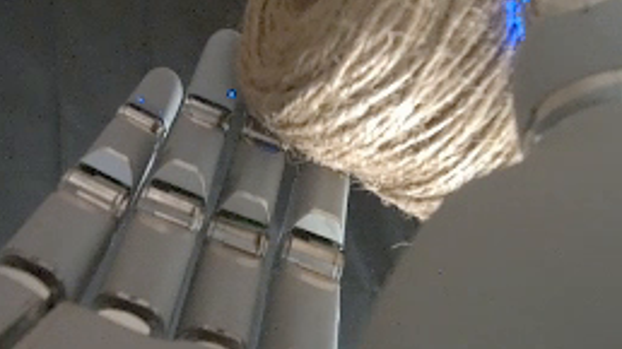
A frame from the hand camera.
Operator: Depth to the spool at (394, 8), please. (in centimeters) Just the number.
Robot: 10.6
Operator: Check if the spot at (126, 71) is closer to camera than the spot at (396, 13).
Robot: No
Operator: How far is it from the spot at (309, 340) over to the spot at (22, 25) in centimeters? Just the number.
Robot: 52.7
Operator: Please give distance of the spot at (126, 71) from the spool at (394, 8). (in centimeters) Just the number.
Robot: 52.9
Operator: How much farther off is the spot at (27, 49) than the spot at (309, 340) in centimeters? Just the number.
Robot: 41.3
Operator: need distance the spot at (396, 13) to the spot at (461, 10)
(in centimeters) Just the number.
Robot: 1.2
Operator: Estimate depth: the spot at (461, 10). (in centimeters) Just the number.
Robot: 10.7
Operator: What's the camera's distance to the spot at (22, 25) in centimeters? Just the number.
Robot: 51.1
